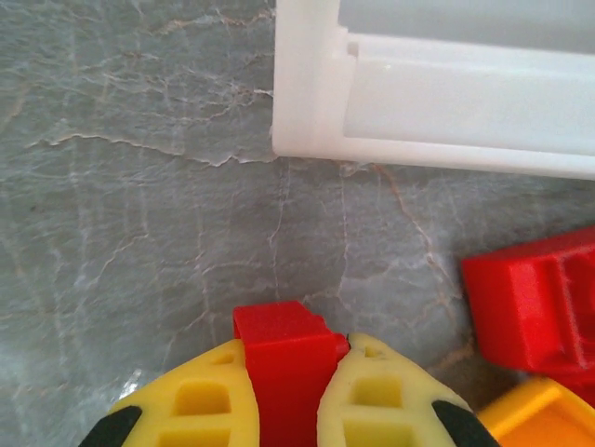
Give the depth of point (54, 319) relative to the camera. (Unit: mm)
111 mm.
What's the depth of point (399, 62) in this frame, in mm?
68 mm.
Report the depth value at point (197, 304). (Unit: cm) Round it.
11 cm.
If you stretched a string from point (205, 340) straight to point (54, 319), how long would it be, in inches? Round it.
2 in.
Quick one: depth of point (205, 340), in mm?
113 mm.
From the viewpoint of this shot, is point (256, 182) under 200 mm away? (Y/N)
Y.
